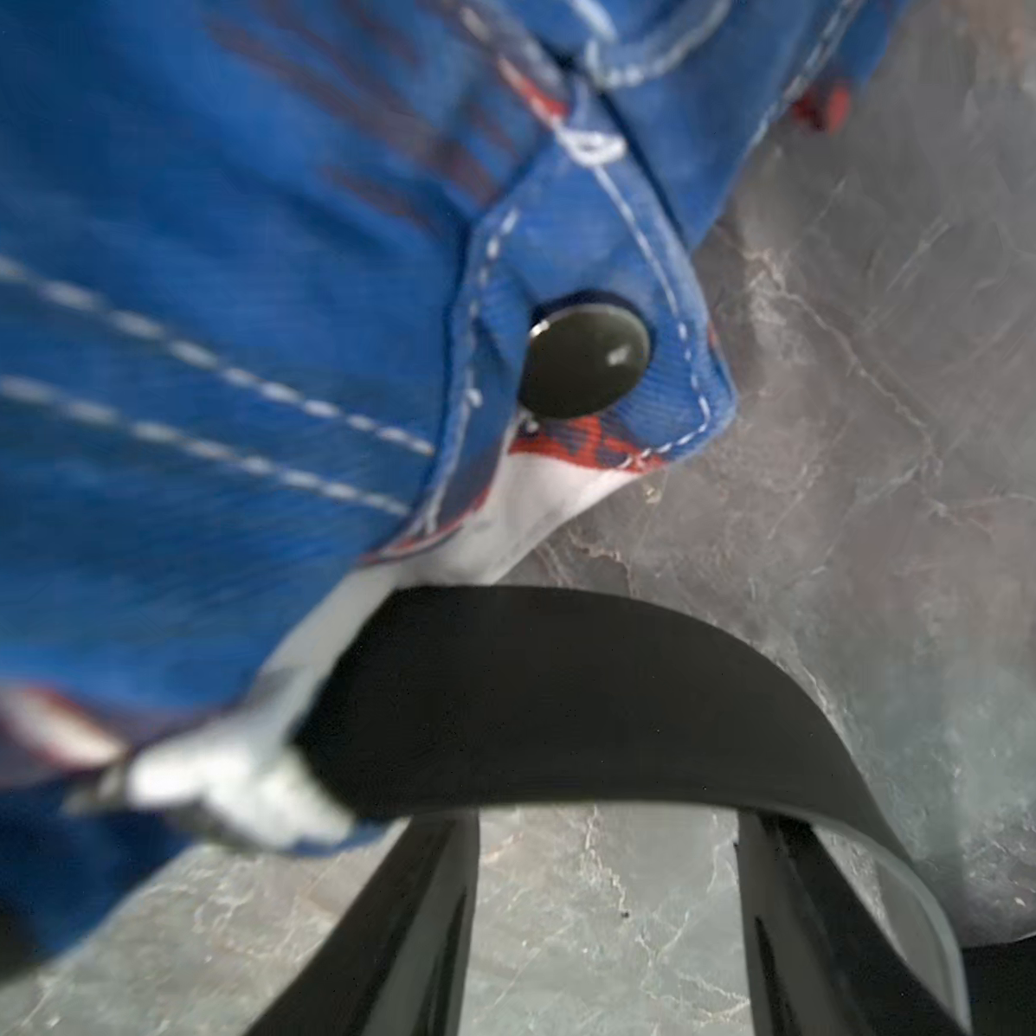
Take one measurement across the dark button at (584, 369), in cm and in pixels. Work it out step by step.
Actual size ≈ 1.5 cm
Opposite edges: (584, 303), (584, 415)
Size in the image = 415 − 303 = 112 px
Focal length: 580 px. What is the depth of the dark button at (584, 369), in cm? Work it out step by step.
Distance = focal length × actual size ÷ size in the image = 580 × 1.5 ÷ 112 = 7.8 cm
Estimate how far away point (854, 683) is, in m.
0.136
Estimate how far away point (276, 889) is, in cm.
12.0
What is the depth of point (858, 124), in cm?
8.5
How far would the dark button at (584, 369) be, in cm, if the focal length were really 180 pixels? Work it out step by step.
Distance = focal length × actual size ÷ size in the image = 180 × 1.5 ÷ 112 = 2.4 cm
